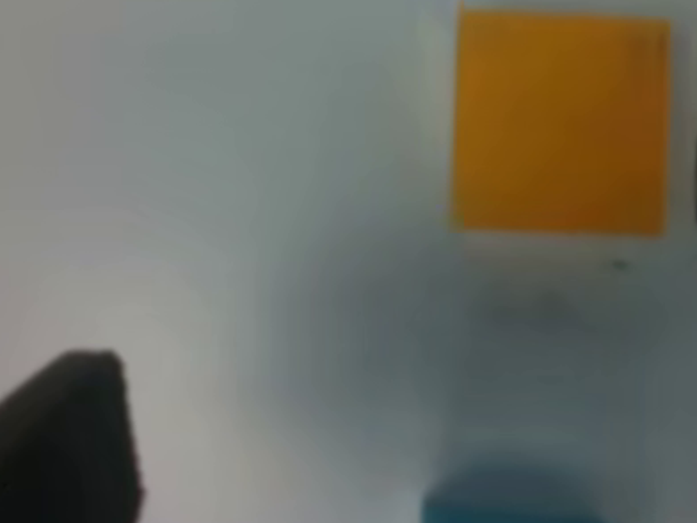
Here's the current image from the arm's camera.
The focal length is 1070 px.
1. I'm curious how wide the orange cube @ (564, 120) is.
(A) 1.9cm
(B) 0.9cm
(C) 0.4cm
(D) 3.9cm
(D) 3.9cm
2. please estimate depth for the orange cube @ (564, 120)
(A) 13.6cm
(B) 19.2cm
(B) 19.2cm
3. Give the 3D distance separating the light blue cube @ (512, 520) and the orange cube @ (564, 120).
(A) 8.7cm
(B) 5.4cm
(A) 8.7cm
